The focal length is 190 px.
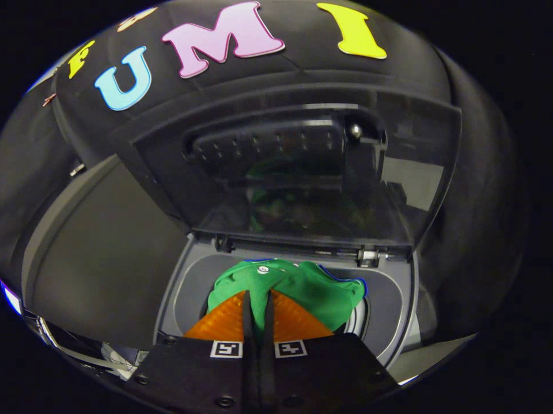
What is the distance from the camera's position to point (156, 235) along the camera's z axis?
0.291 meters

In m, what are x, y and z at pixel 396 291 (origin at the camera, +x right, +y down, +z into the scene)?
(0.166, 0.128, 0.193)

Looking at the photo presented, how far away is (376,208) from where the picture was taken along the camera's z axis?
0.594 ft

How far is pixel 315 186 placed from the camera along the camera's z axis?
0.598 feet

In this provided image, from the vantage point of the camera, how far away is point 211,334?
68 millimetres

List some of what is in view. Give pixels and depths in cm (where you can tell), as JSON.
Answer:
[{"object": "washing machine", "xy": [394, 310], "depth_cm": 18.0}, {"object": "green garment", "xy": [308, 287]}]

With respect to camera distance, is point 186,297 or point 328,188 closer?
point 328,188

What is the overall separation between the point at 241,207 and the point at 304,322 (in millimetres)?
174

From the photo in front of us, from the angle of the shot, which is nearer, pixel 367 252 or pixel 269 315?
pixel 269 315

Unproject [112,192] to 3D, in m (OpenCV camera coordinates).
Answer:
(-0.253, -0.029, 0.212)

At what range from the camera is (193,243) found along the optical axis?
314 mm

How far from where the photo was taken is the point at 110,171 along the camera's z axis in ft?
0.670

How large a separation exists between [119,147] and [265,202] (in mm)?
1013

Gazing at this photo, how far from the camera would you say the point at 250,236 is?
0.893ft

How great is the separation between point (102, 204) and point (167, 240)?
0.507 ft

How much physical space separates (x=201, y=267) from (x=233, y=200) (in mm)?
165

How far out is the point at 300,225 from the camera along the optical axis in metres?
0.228

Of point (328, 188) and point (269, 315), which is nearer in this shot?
point (269, 315)
